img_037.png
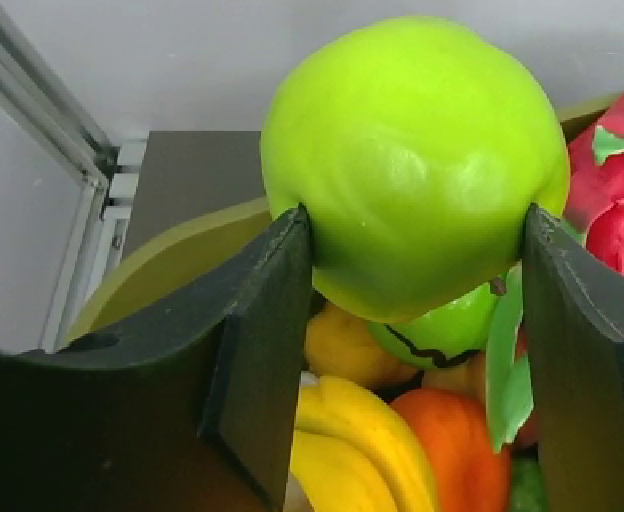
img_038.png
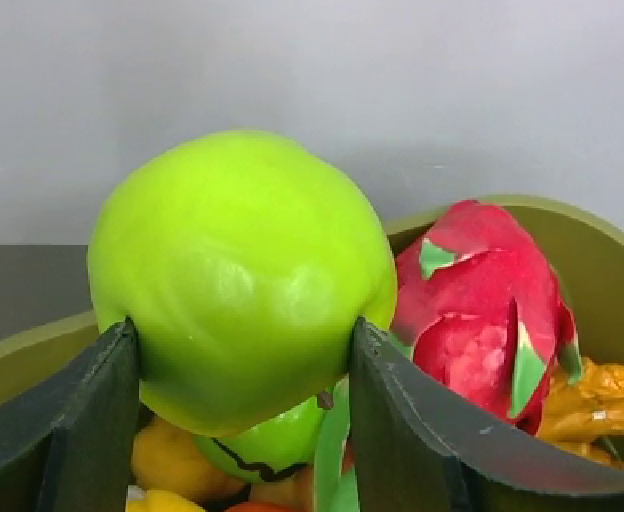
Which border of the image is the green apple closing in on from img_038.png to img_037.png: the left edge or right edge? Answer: right edge
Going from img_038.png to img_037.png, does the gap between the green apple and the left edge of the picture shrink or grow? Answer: grow
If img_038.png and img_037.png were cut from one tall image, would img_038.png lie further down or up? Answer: up
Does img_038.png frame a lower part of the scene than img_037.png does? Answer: no
